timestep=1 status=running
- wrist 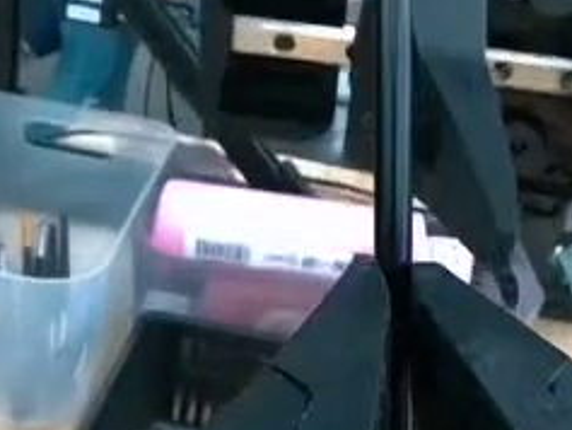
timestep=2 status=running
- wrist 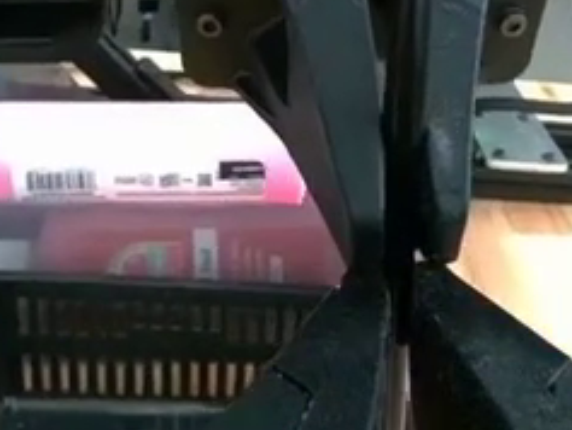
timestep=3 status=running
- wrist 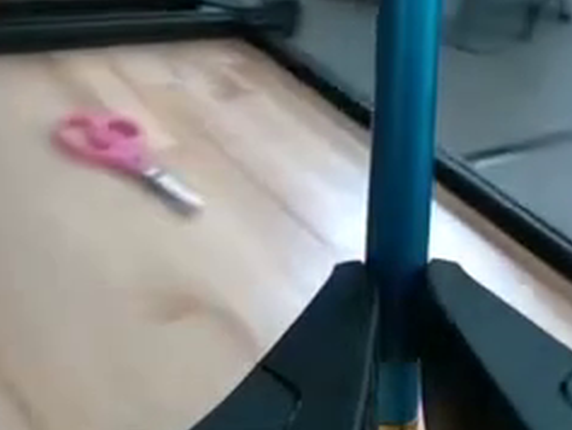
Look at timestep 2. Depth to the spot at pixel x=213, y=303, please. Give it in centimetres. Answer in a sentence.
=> Measured from the camera, the spot at pixel x=213, y=303 is 29 centimetres away.
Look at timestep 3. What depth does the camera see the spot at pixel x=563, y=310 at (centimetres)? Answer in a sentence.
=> The distance between the lens and the spot at pixel x=563, y=310 is 49 centimetres.
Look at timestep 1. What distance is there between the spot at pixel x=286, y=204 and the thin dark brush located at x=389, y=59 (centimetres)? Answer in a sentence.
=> A string stretched from the spot at pixel x=286, y=204 to the thin dark brush located at x=389, y=59 would measure 30 centimetres.
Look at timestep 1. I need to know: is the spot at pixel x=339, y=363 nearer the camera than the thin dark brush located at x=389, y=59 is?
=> yes
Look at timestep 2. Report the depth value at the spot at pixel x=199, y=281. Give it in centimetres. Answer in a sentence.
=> The depth of the spot at pixel x=199, y=281 is 29 centimetres.
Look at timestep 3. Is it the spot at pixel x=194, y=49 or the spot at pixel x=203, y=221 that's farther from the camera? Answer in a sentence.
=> Comparing how far the spot at pixel x=194, y=49 and the spot at pixel x=203, y=221 are from the camera, the farther is the spot at pixel x=194, y=49.
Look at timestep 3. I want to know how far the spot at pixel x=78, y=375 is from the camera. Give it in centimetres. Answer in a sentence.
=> The camera is separated from the spot at pixel x=78, y=375 by 36 centimetres.
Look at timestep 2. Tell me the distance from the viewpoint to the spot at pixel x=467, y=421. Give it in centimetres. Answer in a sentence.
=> From where the picture was taken, the spot at pixel x=467, y=421 is about 8 centimetres away.
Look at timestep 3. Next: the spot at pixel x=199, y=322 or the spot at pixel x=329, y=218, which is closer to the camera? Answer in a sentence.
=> Out of the spot at pixel x=199, y=322 and the spot at pixel x=329, y=218, closest to the camera is the spot at pixel x=199, y=322.
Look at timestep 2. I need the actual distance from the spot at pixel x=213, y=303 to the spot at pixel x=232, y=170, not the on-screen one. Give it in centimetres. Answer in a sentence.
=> The 3D distance between the spot at pixel x=213, y=303 and the spot at pixel x=232, y=170 comes to 6 centimetres.
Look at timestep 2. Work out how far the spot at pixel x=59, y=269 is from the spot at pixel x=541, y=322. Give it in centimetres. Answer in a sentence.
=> distance from the spot at pixel x=59, y=269 to the spot at pixel x=541, y=322 is roughly 22 centimetres
